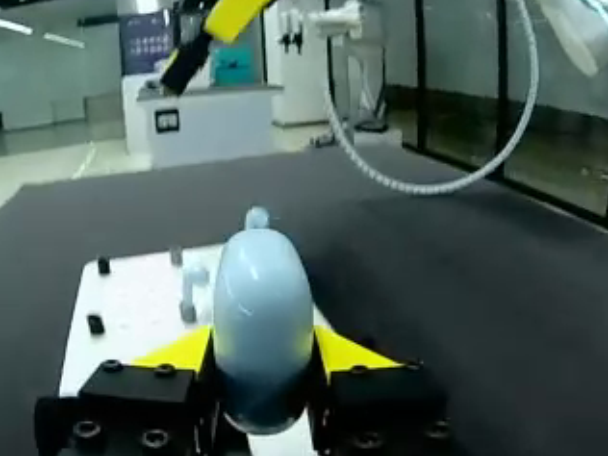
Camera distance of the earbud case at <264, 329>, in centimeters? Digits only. 8.2
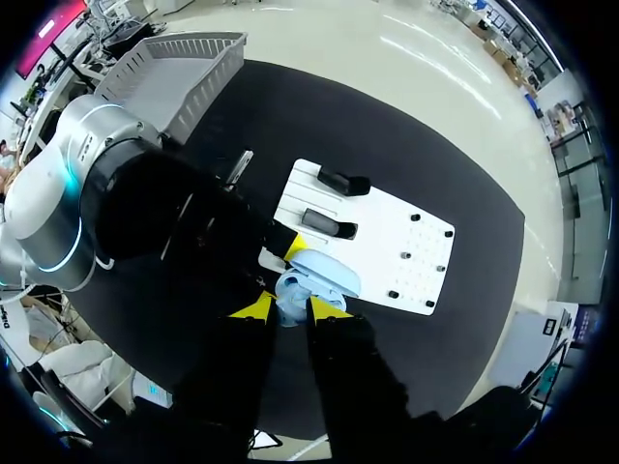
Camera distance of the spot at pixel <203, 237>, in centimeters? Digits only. 13.9
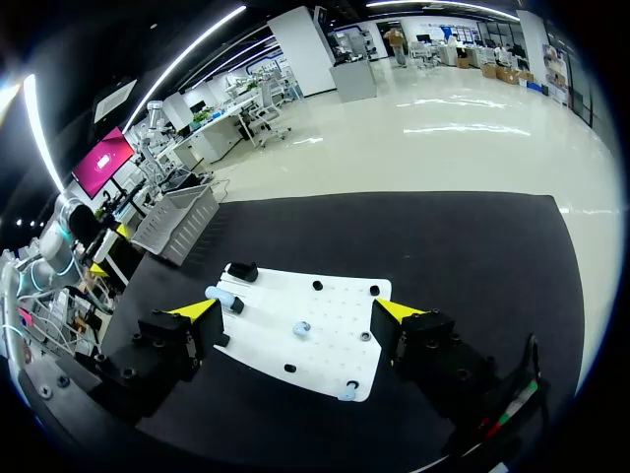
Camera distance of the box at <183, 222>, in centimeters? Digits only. 46.7
